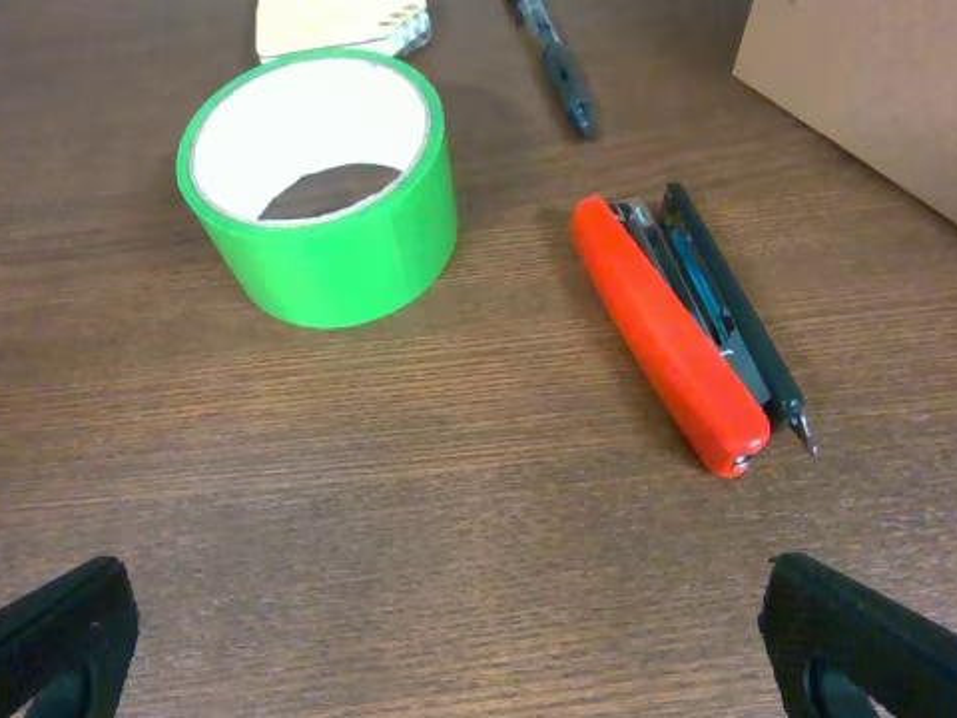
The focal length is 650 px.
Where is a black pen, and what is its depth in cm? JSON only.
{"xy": [561, 62], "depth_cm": 28.2}
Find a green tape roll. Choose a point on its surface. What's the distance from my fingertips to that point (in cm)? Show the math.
Where the fingertips would meet: pixel (453, 590), depth ≈ 9.5 cm
Green tape roll: pixel (329, 108), depth ≈ 24.6 cm
Ahead = object depth − fingertip depth = 24.6 − 9.5 = 15.1 cm
Right of the fingertips ≈ -4.9 cm
Down from the fingertips ≈ -13.0 cm
Straight-line distance = √(ahead² + right² + down²) = √(15.1² + (-4.9)² + (-13.0)²) = 20.5 cm
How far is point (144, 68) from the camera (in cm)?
31.9
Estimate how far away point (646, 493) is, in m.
0.19
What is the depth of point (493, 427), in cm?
20.8
